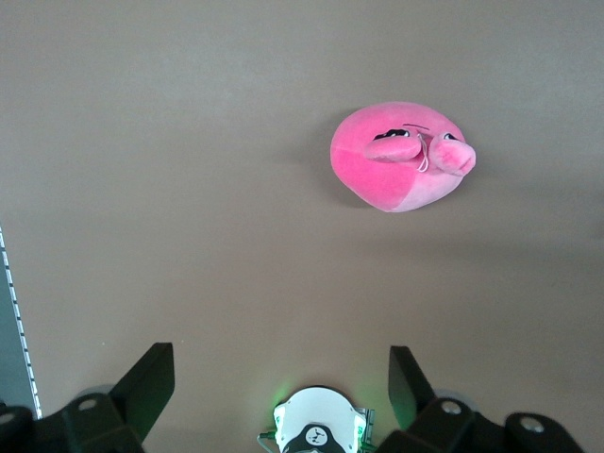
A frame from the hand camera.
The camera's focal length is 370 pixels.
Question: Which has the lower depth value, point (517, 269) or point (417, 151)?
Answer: point (417, 151)

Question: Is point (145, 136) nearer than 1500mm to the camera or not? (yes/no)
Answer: Yes.

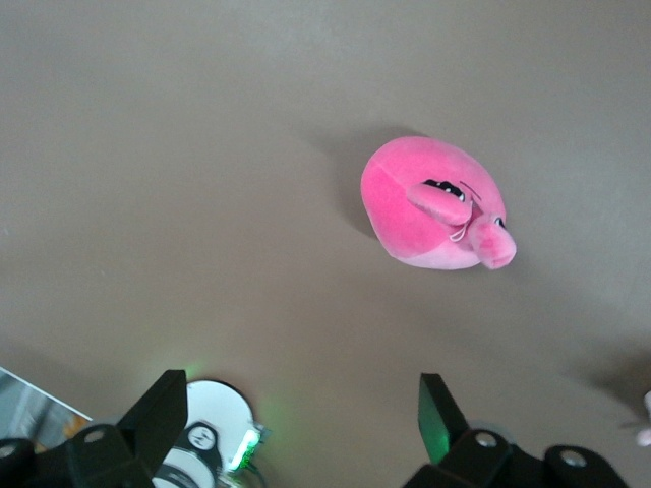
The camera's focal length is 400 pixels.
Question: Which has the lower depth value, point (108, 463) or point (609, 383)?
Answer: point (108, 463)

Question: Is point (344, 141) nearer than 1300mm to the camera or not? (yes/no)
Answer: Yes.

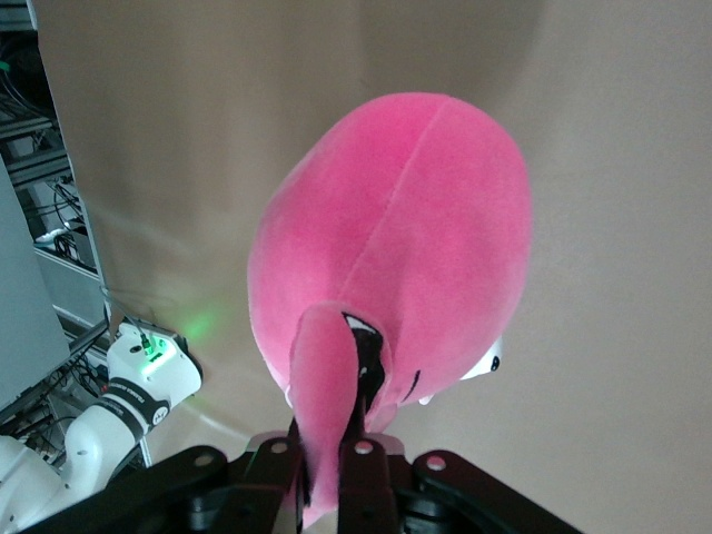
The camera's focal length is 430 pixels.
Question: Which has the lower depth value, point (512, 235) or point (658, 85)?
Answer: point (512, 235)

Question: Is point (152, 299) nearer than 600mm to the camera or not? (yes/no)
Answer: No.

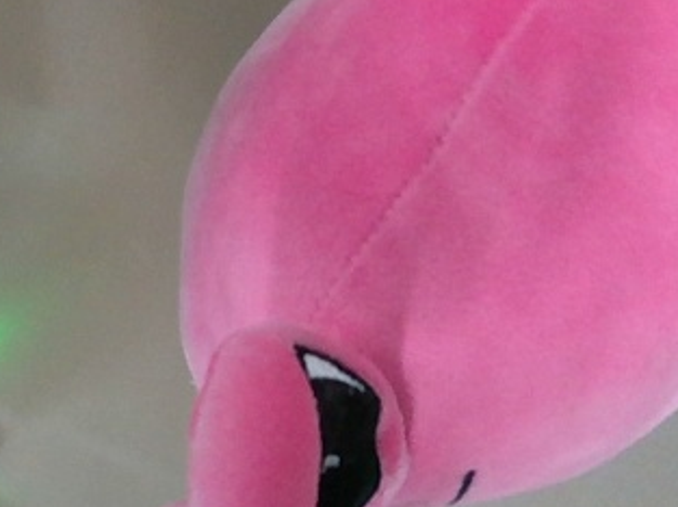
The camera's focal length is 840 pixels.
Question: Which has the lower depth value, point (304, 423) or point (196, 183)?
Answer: point (304, 423)

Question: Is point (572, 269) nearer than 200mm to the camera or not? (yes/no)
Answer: Yes.

